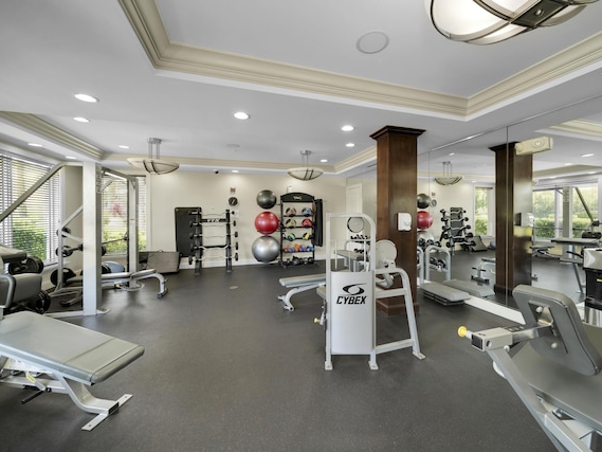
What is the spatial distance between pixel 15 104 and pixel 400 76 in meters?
3.89

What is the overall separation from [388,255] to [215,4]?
244cm

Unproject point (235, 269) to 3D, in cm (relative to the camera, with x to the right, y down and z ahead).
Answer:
(-166, 112, 707)

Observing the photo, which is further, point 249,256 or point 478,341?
point 249,256

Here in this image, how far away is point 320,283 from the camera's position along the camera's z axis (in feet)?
13.5

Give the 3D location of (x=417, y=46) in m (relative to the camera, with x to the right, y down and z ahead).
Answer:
(0.94, -1.44, 2.11)

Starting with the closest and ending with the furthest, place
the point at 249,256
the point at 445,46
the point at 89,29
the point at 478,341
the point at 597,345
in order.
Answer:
the point at 478,341 < the point at 597,345 < the point at 89,29 < the point at 445,46 < the point at 249,256

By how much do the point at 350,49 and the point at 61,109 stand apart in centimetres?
311

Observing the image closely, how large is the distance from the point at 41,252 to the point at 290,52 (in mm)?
5966

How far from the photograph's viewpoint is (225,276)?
6230 mm

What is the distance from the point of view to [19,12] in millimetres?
1632

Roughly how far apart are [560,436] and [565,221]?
342cm

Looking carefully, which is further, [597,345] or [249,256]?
[249,256]

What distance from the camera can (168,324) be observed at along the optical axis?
348 centimetres

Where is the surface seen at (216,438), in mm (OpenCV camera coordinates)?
(-504, 1283, 1660)

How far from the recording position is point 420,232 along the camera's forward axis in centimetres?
525

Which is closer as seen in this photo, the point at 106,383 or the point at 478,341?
the point at 478,341

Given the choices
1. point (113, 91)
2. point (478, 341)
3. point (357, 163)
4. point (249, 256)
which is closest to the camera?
point (478, 341)

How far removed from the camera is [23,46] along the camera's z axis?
1935 millimetres

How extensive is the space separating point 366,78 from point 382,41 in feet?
1.98

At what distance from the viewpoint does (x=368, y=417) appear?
69.4 inches

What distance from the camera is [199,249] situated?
683 cm

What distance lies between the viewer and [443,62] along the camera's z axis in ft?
7.67
